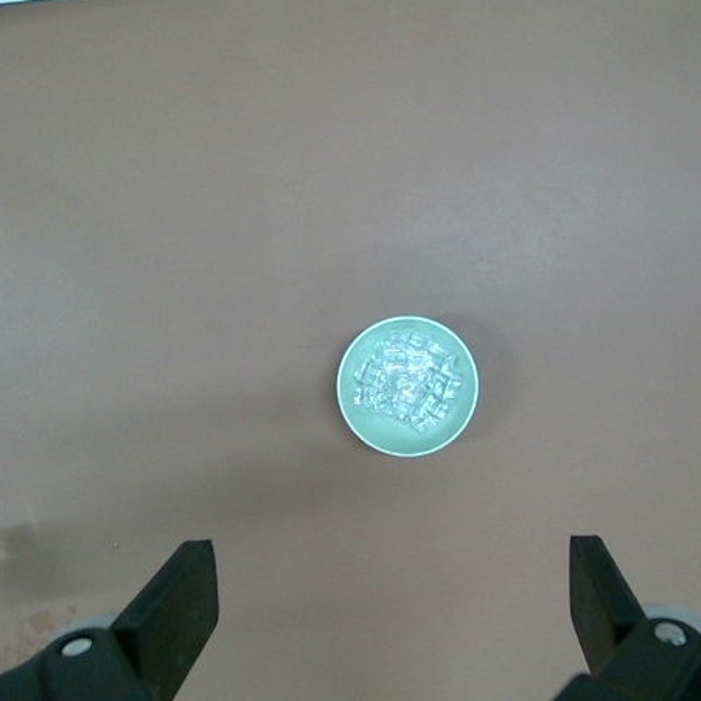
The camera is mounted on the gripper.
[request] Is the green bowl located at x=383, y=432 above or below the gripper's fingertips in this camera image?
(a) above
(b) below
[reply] (a) above
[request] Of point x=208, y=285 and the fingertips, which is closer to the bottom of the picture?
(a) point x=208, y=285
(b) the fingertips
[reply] (b) the fingertips
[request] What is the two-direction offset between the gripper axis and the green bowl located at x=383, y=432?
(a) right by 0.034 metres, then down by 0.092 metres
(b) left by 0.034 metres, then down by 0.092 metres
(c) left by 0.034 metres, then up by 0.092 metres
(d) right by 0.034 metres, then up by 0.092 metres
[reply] (b) left by 0.034 metres, then down by 0.092 metres
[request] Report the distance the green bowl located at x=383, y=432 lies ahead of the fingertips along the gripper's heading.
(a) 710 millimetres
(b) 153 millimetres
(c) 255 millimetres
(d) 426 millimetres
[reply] (d) 426 millimetres
